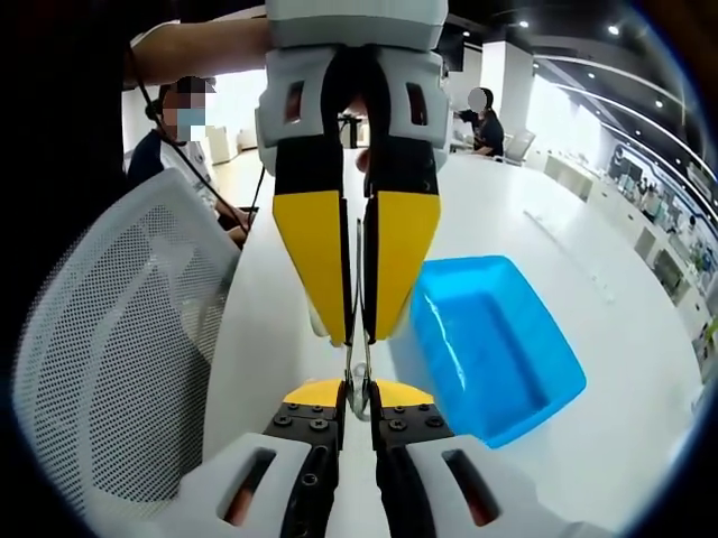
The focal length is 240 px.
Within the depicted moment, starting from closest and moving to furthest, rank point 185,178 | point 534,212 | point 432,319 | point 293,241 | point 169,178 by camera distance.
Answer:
1. point 293,241
2. point 432,319
3. point 169,178
4. point 185,178
5. point 534,212

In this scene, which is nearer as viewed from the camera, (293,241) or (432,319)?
(293,241)

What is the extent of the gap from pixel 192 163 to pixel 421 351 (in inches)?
35.27

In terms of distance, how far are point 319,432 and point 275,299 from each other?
7.86 inches

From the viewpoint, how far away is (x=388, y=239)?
70mm

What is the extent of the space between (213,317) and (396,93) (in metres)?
0.279

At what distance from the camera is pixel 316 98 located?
6.9 centimetres

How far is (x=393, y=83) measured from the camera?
0.071 m

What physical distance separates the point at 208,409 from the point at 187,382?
0.048m

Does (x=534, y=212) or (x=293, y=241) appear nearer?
(x=293, y=241)

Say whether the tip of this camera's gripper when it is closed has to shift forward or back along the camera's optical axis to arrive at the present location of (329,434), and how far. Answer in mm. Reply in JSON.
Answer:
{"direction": "back", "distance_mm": 64}

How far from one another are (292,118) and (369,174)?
0.037 m

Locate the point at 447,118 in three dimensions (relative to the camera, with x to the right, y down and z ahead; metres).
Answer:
(0.033, -0.060, 0.072)

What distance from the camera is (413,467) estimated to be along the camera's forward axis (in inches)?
1.76

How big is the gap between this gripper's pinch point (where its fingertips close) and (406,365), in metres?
0.078

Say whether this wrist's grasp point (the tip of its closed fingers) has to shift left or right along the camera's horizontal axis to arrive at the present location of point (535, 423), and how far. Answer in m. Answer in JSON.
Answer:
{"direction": "right", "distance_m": 0.110}

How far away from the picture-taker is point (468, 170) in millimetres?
630

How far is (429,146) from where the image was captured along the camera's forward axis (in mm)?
72

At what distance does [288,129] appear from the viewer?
0.068 metres

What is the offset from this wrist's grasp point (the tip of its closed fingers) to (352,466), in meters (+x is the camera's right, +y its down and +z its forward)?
(-0.010, 0.076, 0.003)

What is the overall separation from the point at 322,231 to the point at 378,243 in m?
0.017

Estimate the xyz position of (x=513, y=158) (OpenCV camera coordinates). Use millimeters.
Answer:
(1403, -1070, 1682)

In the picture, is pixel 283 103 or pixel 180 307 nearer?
pixel 283 103

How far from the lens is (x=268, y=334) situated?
0.211 m

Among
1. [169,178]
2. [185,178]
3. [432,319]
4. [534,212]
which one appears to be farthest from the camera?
[534,212]

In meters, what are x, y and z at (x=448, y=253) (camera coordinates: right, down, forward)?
(0.119, -0.028, 0.312)

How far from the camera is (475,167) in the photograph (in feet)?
2.213
